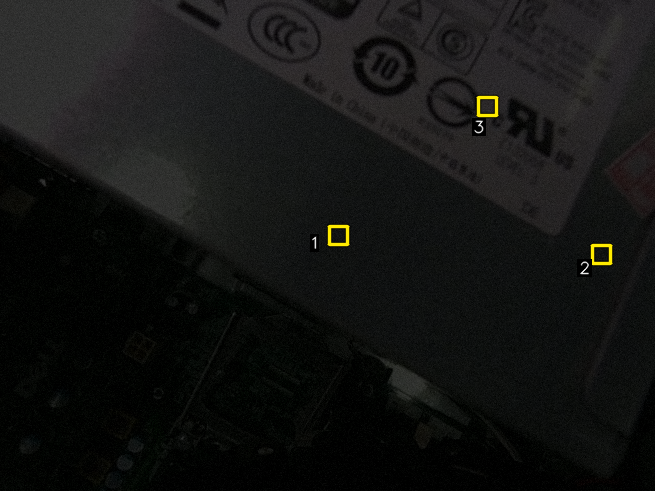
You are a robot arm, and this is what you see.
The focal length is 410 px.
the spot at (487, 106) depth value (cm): 4
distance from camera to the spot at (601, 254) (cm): 4
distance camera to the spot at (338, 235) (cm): 4
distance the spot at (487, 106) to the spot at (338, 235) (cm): 2
